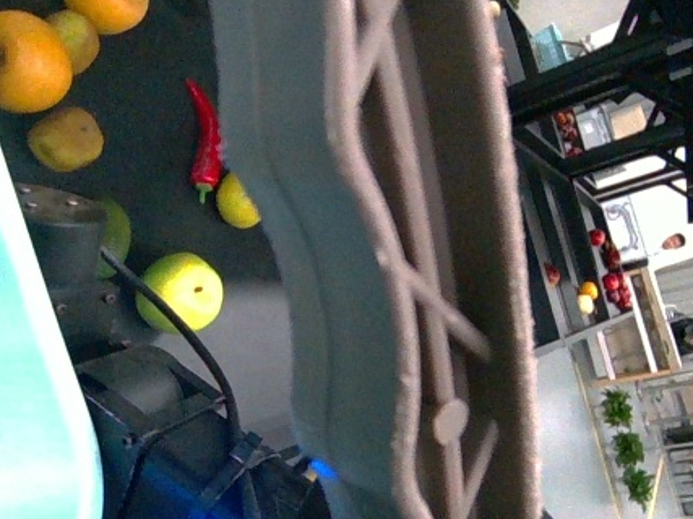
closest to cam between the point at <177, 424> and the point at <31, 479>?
The point at <31, 479>.
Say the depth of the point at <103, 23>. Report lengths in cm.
64.8 cm.
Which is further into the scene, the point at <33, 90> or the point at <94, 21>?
The point at <94, 21>.
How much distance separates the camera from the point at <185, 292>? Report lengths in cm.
60.3 cm.
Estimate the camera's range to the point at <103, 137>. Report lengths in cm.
64.2 cm.
